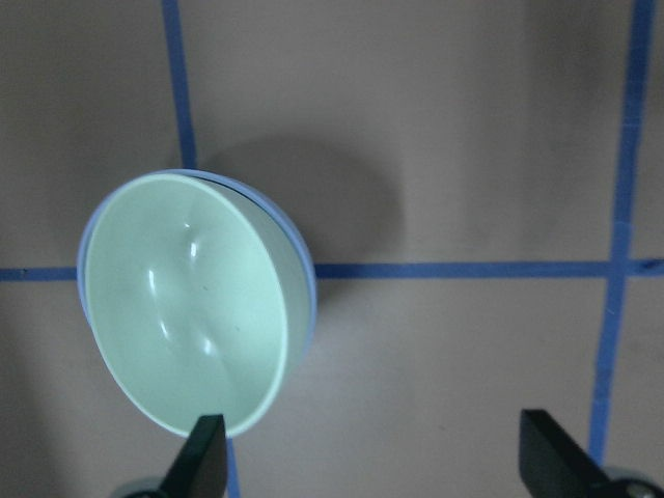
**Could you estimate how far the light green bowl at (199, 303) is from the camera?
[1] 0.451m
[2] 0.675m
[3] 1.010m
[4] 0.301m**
[4] 0.301m

